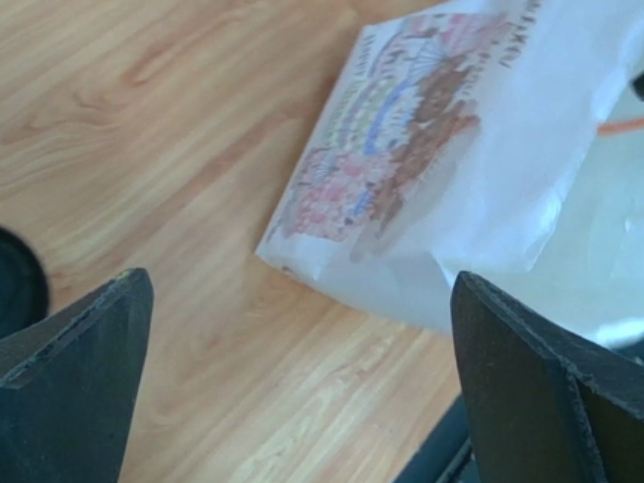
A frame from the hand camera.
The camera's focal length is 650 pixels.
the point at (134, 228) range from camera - 46.5 cm.
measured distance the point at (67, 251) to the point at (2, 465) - 39.3 cm.
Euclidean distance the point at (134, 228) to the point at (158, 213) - 2.1 cm.
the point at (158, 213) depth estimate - 47.4 cm.
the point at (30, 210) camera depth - 44.1 cm.
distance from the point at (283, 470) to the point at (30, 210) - 25.6 cm.
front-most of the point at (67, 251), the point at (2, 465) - The point at (2, 465).
